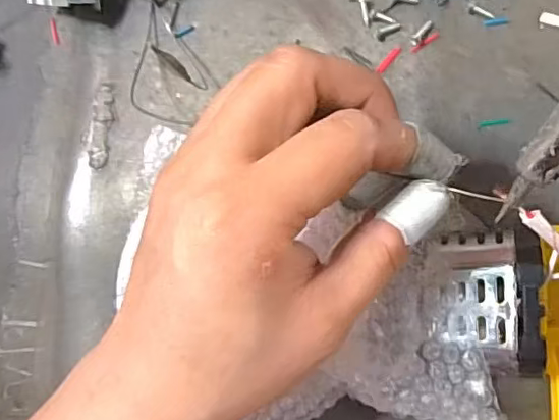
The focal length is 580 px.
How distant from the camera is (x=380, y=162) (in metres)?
0.158

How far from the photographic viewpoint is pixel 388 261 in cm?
16.9

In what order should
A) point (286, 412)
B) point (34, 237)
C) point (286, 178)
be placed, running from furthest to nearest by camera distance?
point (34, 237)
point (286, 412)
point (286, 178)

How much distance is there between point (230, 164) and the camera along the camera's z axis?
0.519 ft

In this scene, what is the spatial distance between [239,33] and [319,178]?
0.171m

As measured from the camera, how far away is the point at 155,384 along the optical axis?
0.166 m

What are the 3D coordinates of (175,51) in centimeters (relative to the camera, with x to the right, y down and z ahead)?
(-5.1, -8.1, 29.9)

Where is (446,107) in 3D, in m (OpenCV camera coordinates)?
(0.081, -0.049, 0.266)

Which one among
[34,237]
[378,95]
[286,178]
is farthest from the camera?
[34,237]

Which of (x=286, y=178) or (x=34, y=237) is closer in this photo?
(x=286, y=178)

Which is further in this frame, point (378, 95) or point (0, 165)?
point (0, 165)

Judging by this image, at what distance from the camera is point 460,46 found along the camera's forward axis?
26.7cm

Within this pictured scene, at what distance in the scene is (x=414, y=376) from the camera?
0.206 m

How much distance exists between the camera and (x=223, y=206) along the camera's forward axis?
14.9 centimetres

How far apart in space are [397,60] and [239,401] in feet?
0.589

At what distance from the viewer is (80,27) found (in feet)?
1.048

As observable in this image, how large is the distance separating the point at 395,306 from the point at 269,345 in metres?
0.078

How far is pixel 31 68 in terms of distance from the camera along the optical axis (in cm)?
32.8

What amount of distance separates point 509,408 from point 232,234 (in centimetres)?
18.0

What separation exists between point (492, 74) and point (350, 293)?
153 millimetres

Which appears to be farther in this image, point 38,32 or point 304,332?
point 38,32

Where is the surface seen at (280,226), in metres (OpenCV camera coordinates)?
(0.001, 0.004, 0.149)

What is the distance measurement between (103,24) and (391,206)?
0.217m
